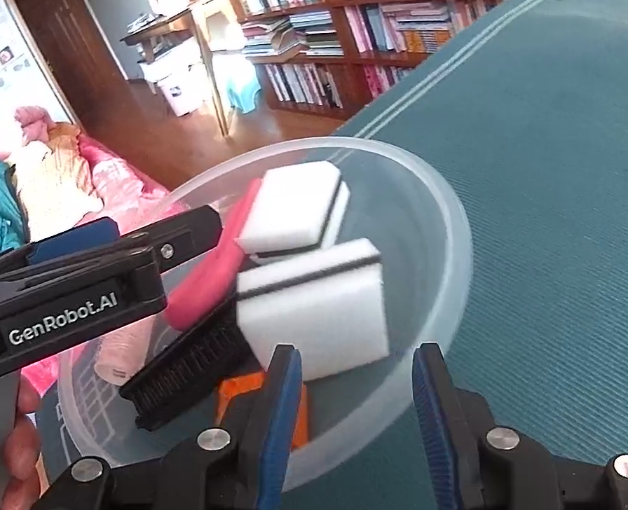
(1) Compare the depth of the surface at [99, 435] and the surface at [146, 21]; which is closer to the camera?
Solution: the surface at [99, 435]
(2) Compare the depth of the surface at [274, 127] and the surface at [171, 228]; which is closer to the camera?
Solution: the surface at [171, 228]
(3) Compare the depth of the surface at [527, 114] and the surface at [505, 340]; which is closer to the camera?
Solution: the surface at [505, 340]
